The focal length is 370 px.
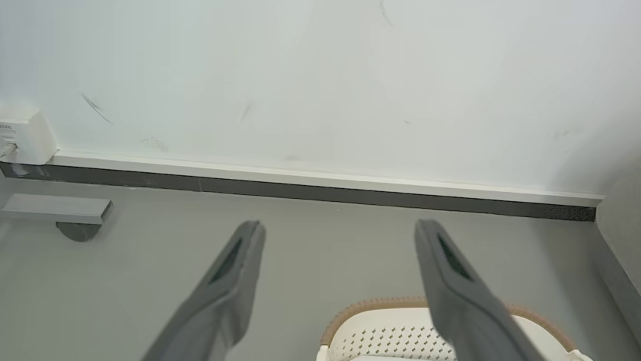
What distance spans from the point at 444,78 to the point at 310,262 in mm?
382

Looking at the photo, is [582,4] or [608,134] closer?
[582,4]

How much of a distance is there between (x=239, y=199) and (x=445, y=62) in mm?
458

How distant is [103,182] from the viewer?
753mm

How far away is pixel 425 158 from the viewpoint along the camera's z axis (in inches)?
27.70

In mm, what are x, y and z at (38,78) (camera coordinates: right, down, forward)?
(-472, -170, 629)

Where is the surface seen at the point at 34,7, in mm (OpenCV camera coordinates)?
(-422, -255, 556)

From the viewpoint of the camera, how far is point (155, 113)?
66.3 centimetres

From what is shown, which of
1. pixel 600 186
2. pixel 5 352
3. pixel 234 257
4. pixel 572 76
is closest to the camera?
pixel 234 257

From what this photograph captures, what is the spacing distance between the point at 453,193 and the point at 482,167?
7.5cm

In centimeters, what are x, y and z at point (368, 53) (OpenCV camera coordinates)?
(7.5, -19.5, 58.4)

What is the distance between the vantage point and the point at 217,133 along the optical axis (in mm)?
685

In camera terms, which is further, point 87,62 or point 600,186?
point 600,186

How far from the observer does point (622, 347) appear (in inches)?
21.95

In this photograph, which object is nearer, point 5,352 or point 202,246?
point 5,352

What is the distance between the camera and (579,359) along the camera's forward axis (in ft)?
1.26

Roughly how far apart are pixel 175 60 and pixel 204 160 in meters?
0.20

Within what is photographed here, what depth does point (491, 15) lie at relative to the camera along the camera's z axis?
539 millimetres

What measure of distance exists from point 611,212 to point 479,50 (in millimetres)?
344

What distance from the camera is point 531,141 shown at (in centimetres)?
66.9

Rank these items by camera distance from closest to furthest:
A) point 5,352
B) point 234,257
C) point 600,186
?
point 234,257 → point 5,352 → point 600,186

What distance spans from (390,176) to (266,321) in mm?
360

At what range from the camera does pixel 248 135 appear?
0.69m
